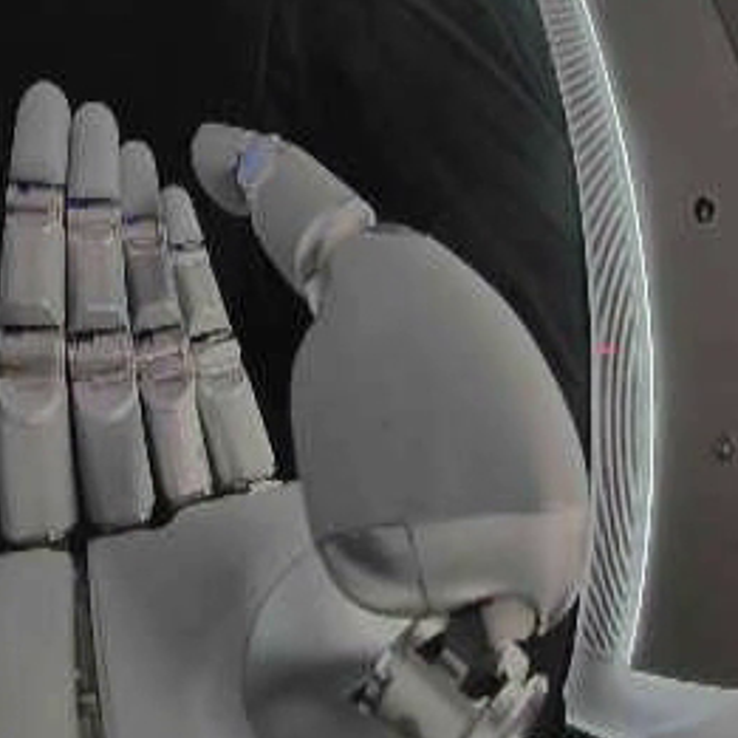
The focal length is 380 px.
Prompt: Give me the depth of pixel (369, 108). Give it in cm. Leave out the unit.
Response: 68.7

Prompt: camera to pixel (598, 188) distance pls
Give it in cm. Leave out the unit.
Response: 115.7

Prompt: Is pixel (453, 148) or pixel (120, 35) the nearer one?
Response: pixel (120, 35)

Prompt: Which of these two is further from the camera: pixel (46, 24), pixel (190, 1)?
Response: pixel (190, 1)

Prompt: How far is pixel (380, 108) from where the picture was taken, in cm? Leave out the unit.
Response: 70.4

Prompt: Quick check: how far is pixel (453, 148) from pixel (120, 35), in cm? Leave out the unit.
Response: 72.2

